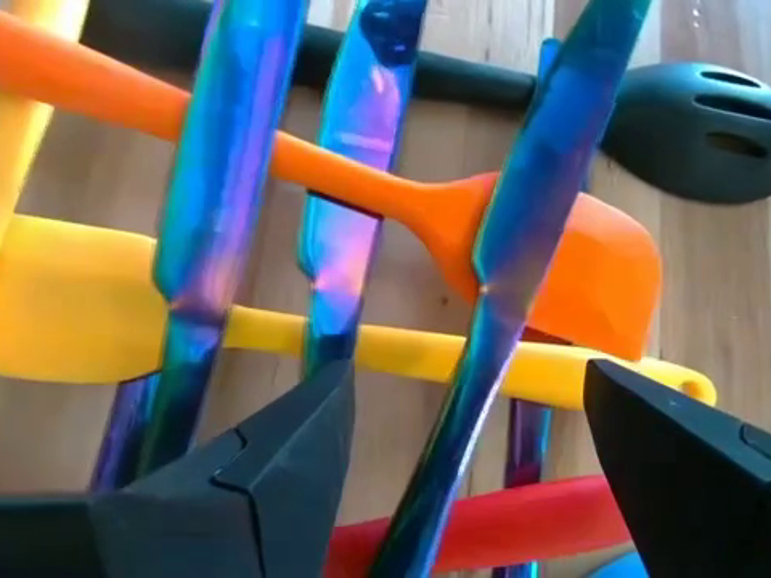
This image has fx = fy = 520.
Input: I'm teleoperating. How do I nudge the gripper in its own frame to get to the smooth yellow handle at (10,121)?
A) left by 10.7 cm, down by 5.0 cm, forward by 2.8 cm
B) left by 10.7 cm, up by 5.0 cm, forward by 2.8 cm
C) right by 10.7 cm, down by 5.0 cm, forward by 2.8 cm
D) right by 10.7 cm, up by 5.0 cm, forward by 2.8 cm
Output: B) left by 10.7 cm, up by 5.0 cm, forward by 2.8 cm
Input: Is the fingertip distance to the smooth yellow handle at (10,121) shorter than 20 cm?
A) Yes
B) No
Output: A) Yes
